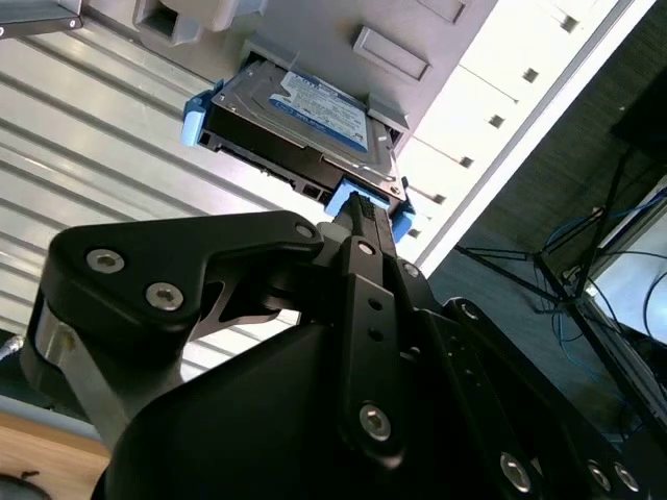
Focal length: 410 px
Find the distance between the spot at pixel <554, 68> and the camera. Round it. Use a full sentence.
=> The distance between the camera and the spot at pixel <554, 68> comes out to 31 centimeters.
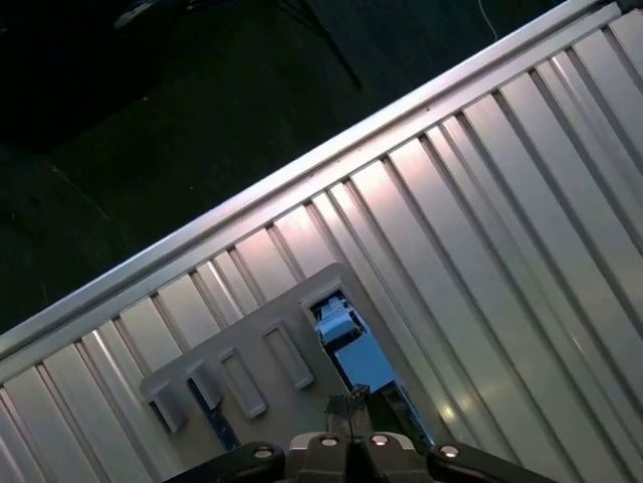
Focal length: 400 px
Find the distance between the spot at pixel <216, 418> and the camera. Round it. Use a full sentence.
=> The distance between the camera and the spot at pixel <216, 418> comes out to 33 centimeters.
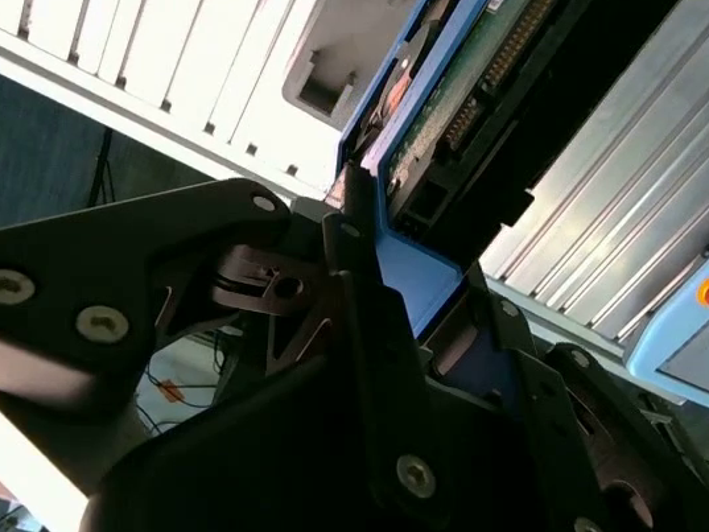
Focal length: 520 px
Find the distance between the spot at pixel <64, 196> and the camera. Round it. Use a full sentence.
=> The distance between the camera and the spot at pixel <64, 196> comes out to 138 centimeters.
